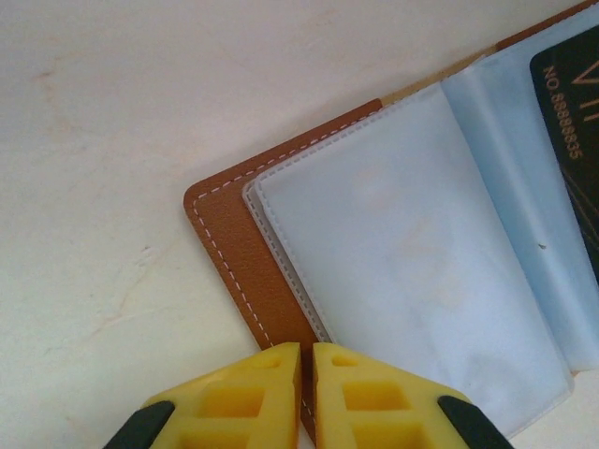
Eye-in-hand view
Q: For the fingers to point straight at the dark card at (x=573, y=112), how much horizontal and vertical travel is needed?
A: Move 0.070 m to the right and 0.057 m up.
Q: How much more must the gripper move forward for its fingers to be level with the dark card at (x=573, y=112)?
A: The dark card at (x=573, y=112): 0.030 m.
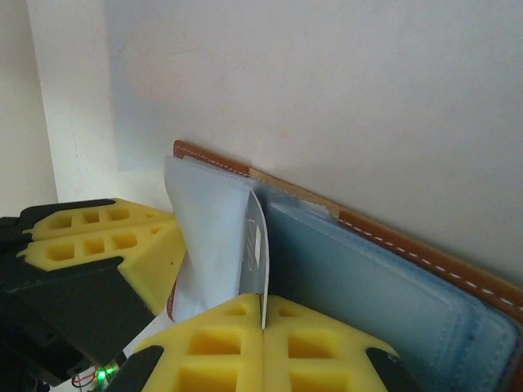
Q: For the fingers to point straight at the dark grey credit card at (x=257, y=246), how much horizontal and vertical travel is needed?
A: Move 0.002 m to the left and 0.006 m up.
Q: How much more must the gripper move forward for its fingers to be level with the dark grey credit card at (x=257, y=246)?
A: The dark grey credit card at (x=257, y=246): 0.024 m.
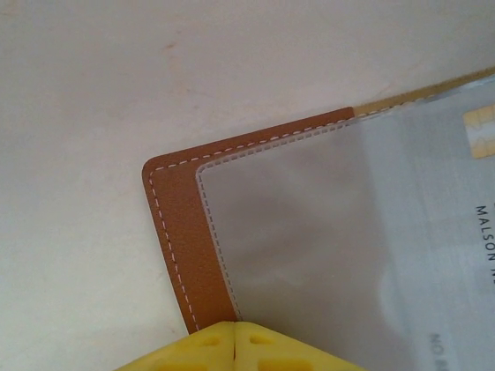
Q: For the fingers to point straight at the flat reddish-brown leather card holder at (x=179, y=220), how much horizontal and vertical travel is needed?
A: Move 0.016 m to the left and 0.028 m up.
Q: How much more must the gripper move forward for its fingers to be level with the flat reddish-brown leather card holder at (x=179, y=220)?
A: The flat reddish-brown leather card holder at (x=179, y=220): 0.015 m.
